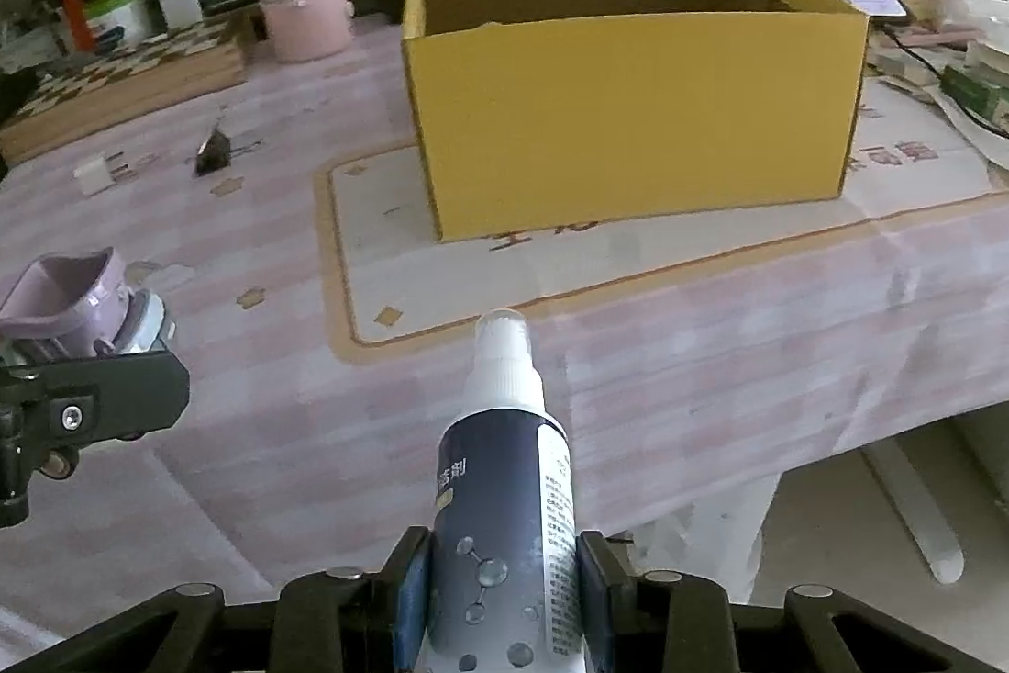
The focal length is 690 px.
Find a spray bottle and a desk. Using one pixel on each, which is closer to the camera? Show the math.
Spray bottle: pixel (502, 534), depth ≈ 12.4 cm
Desk: pixel (708, 360), depth ≈ 33.2 cm
Depths: 12.4 < 33.2
Closer to the camera: spray bottle
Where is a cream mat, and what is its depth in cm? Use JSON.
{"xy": [378, 268], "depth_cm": 35.9}
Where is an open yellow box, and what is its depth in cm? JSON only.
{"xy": [636, 131], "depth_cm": 32.4}
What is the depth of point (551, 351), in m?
0.31
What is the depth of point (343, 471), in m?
0.33
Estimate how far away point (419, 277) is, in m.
0.35
